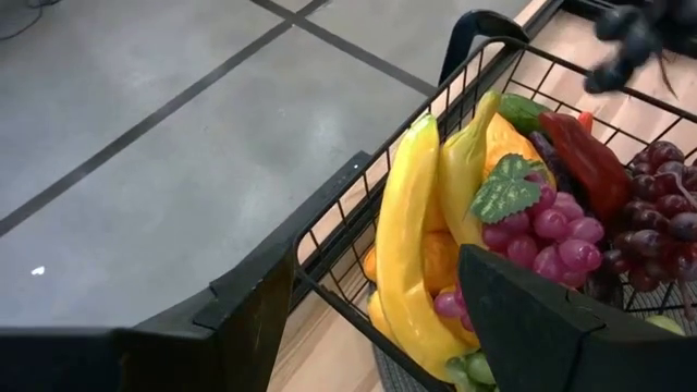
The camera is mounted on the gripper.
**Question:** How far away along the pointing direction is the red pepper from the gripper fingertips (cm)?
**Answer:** Roughly 16cm.

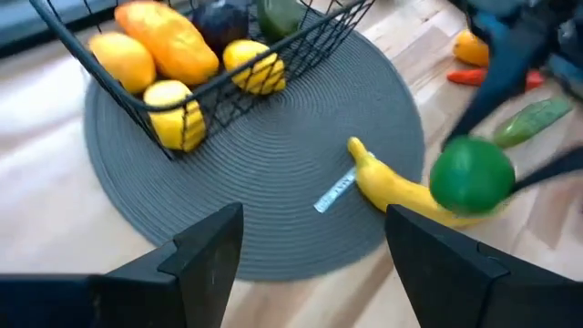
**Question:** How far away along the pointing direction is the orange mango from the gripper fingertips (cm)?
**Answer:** Roughly 21cm.

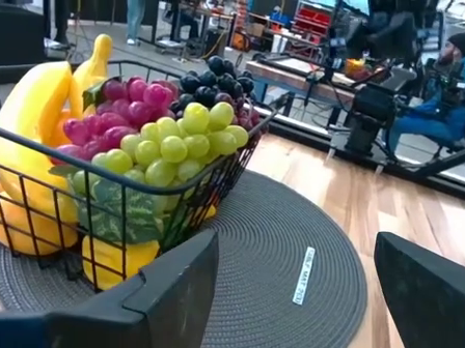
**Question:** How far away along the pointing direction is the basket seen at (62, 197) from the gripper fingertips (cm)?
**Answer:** Roughly 12cm.

